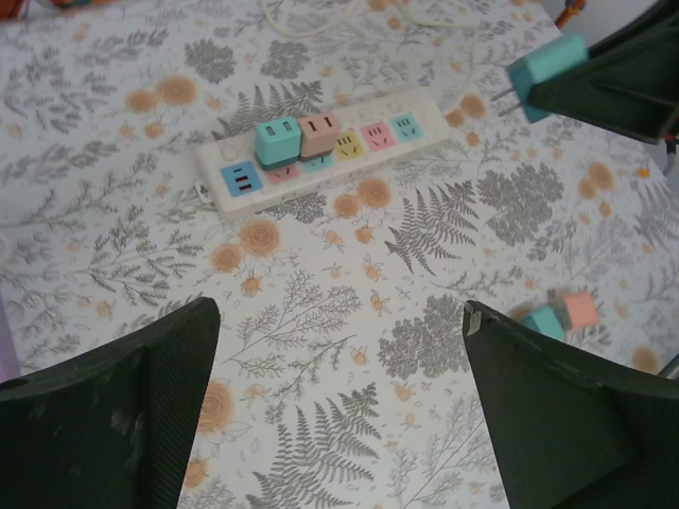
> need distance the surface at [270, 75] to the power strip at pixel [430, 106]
7.9 inches
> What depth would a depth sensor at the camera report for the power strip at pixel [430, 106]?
20.4 inches
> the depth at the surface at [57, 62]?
17.3 inches
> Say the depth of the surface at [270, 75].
19.9 inches
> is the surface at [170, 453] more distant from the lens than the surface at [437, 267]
No
